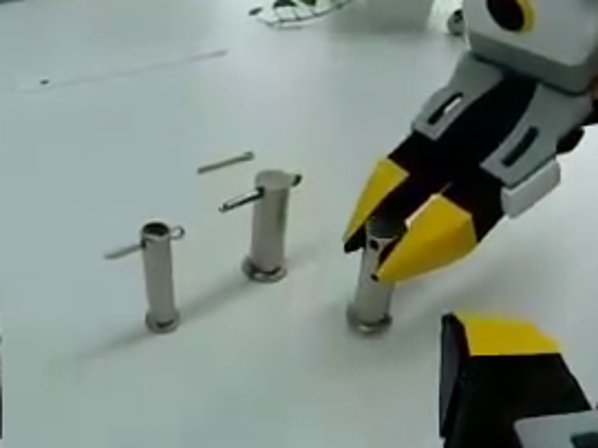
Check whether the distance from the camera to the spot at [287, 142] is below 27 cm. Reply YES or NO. NO
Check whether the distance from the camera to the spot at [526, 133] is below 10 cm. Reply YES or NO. NO
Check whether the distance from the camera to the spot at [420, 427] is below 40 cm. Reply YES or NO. YES
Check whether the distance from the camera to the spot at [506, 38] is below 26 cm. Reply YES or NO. YES
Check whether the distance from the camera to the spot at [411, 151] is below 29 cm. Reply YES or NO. YES
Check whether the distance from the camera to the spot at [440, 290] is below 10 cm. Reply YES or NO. NO
